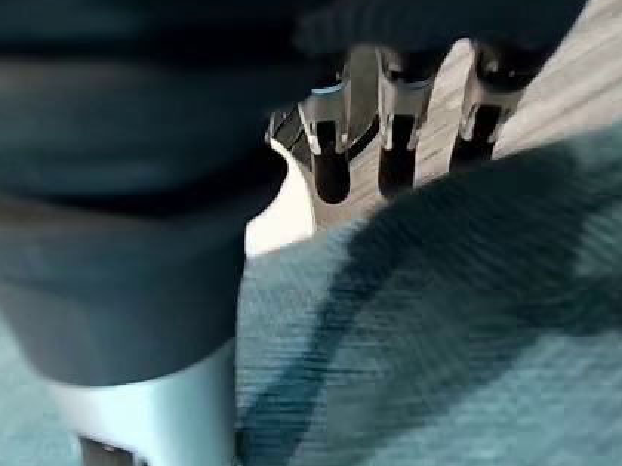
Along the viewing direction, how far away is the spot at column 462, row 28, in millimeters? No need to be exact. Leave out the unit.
80
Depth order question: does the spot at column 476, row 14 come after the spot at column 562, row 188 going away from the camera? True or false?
false
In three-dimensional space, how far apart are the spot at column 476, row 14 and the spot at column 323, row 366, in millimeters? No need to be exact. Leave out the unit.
66
